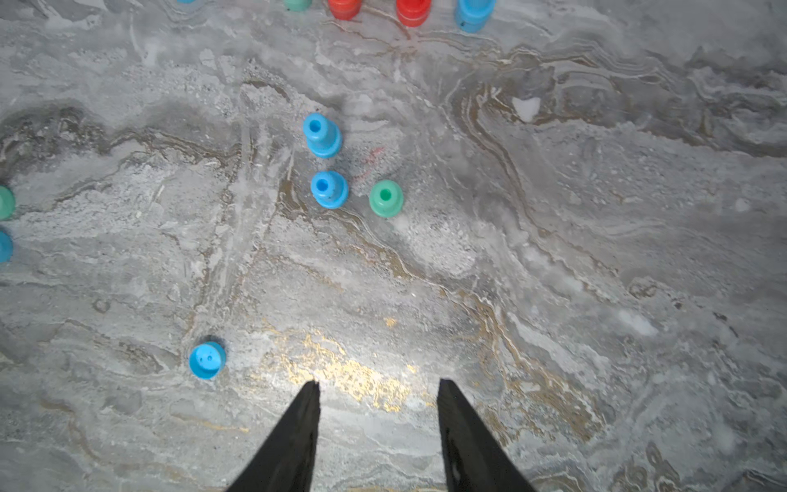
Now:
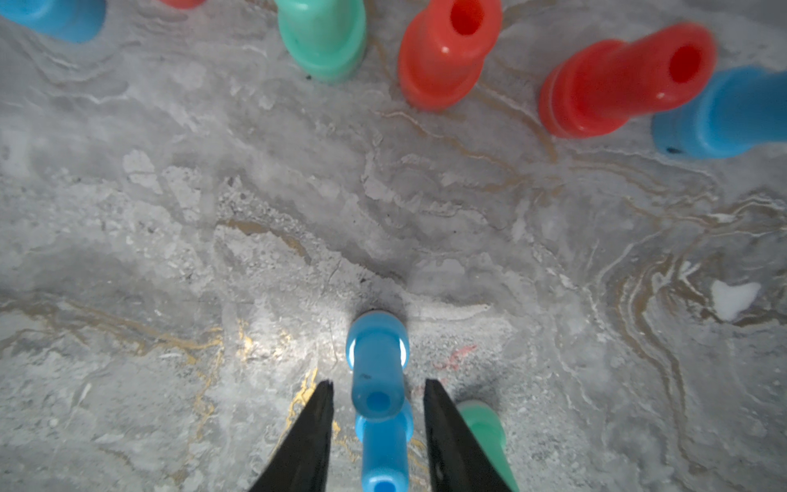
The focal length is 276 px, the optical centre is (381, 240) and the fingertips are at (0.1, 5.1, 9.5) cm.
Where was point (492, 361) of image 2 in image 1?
[394, 156]
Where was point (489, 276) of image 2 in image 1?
[385, 102]
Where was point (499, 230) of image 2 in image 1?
[387, 76]
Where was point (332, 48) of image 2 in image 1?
out of view
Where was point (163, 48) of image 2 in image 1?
[224, 2]
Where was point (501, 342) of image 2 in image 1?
[398, 143]
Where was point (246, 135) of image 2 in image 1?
[258, 37]
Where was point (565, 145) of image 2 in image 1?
[413, 30]
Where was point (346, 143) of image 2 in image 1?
[306, 38]
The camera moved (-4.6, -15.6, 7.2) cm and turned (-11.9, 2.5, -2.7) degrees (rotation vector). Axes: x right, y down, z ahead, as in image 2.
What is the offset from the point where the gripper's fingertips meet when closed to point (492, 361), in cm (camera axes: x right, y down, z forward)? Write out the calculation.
In image 1: (394, 156)
Lens distortion: small
Corrected for the turn = (394, 156) rotated by (11.9, -2.5, 2.7) degrees = (388, 89)
Shift in y = 89 − 361 = -272 px
Pixels from centre = 89 − 240 = -151 px
Depth = (focal length × move down − pixels from centre × move ahead) ÷ shift = (276 × (-15.6) − (-151) × 7.2) ÷ (-272) = (-4305.6 − (-1087.2)) ÷ (-272) = -3218.4 ÷ (-272) = 11.8 cm
Right of the camera ≈ 4.7 cm
Down from the camera ≈ 4.8 cm
Offset = (right, down, depth) − fingertips = (4.7, 4.8, 11.8) − (0.1, 5.1, 9.5) = (4.6, -0.3, 2.3) cm
Would the fingertips close on that exact spot? no
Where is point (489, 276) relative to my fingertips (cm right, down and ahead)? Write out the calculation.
In image 1: (385, 102)
Lens distortion: small, but non-square pixels can throw off triangulation
Estimated depth ≈ 11.7 cm
Right of the camera = (x − centre x) × depth ÷ focal length = (489 − 381) × 11.7 ÷ 276 = 4.6 cm
Down from the camera = (y − centre y) × depth ÷ focal length = (276 − 240) × 11.7 ÷ 276 = 1.5 cm
Offset = (right, down, depth) − fingertips = (4.6, 1.5, 11.7) − (0.1, 5.1, 9.5) = (4.5, -3.6, 2.2) cm
Would the fingertips close on that exact spot? no
